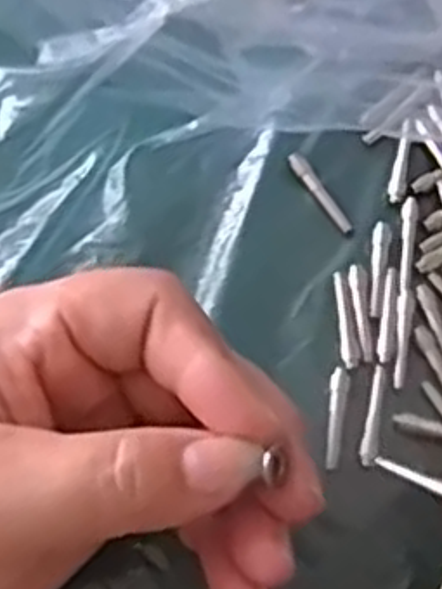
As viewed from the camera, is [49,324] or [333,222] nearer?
[49,324]

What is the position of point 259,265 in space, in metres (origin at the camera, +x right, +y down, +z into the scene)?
(0.012, -0.009, 0.320)

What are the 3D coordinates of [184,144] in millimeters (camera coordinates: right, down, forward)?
(-11, -47, 331)

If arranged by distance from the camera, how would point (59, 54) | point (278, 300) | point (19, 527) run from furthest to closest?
1. point (278, 300)
2. point (59, 54)
3. point (19, 527)

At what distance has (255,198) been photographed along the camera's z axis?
325 mm

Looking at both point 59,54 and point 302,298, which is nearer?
point 59,54

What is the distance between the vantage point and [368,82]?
33.2 cm

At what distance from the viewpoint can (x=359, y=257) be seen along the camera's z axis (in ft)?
1.050

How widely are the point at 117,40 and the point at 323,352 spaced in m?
0.110

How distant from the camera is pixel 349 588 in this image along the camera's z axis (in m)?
0.300

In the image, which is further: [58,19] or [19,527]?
[58,19]

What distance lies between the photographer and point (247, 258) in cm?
32.1

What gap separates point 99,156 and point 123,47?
5.1 centimetres

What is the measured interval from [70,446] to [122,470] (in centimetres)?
1.3

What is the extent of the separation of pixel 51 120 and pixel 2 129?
13 mm

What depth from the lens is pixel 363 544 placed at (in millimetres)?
302

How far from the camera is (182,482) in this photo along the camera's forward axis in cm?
24.2

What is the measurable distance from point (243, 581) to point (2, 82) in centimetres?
13.9

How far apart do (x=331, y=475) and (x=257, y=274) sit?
63 millimetres

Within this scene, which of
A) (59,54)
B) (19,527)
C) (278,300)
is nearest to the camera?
(19,527)

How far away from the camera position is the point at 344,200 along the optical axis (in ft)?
1.066

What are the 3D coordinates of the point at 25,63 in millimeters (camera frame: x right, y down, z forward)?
(-51, -60, 276)

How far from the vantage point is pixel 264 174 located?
1.069 feet
